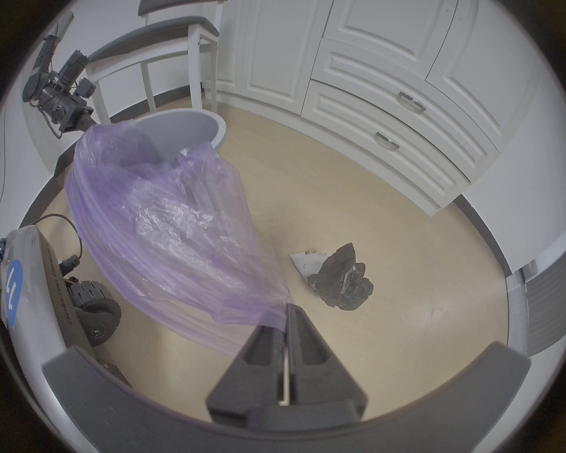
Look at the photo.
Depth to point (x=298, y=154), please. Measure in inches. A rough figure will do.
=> 23 inches from the camera.
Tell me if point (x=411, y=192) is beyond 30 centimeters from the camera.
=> yes
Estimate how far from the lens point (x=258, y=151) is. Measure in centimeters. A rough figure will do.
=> Roughly 55 centimeters from the viewpoint.
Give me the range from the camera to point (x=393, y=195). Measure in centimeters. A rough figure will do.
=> Estimated at 57 centimeters.
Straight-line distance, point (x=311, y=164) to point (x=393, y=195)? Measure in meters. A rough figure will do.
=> Around 0.39 meters, point to point.
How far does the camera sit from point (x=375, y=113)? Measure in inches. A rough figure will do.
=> Roughly 17 inches from the viewpoint.
